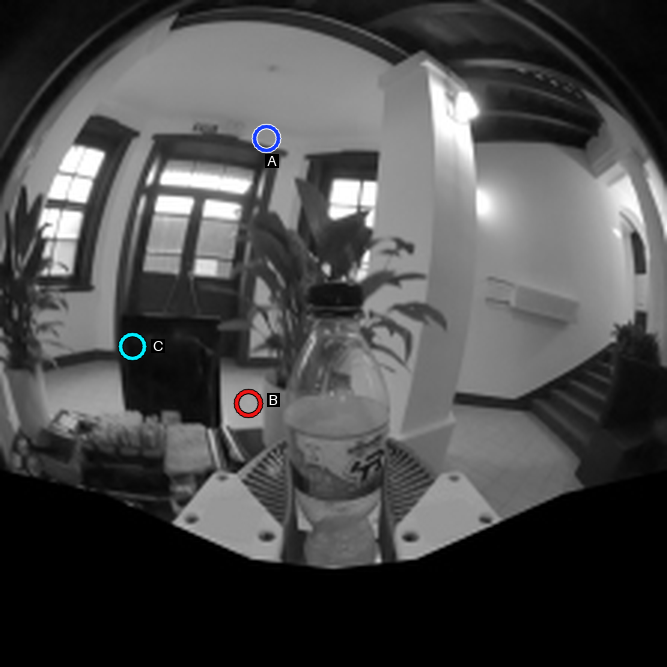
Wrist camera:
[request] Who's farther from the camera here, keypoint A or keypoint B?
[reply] keypoint A
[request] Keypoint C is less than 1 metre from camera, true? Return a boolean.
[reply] true
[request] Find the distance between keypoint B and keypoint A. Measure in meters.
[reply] around 3.38 metres
